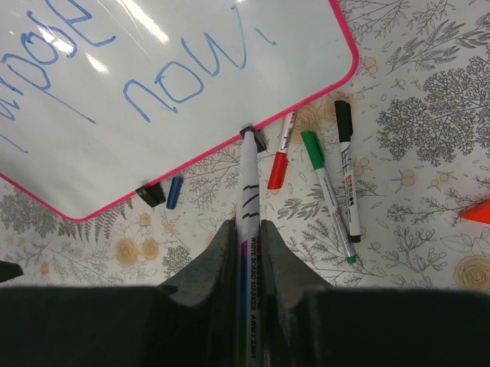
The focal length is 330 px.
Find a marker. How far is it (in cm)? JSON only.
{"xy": [308, 137], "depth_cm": 33.8}
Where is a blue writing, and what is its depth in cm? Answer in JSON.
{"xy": [86, 17], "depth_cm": 27.4}
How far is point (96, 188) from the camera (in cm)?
41.2
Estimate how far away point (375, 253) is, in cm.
32.6
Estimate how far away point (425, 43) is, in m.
0.30
